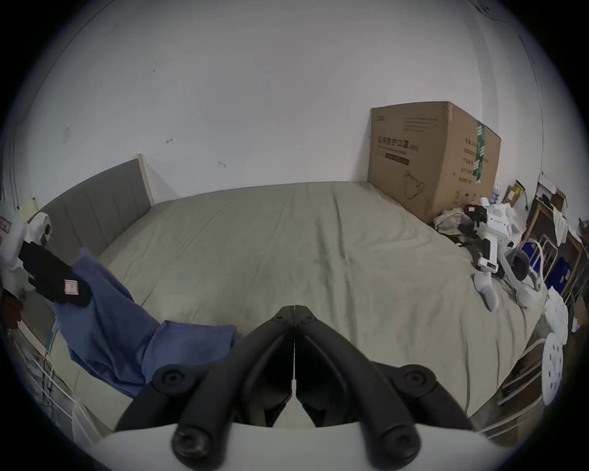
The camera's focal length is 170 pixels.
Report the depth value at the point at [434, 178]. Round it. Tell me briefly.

About 50 cm from the camera.

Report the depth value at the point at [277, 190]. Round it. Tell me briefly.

About 91 cm from the camera.

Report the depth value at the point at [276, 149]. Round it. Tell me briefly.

About 93 cm from the camera.

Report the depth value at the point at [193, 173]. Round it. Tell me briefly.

About 93 cm from the camera.

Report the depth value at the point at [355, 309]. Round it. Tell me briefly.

About 30 cm from the camera.

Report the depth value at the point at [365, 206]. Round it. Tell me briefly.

About 69 cm from the camera.

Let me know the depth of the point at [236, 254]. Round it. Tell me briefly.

Around 46 cm.

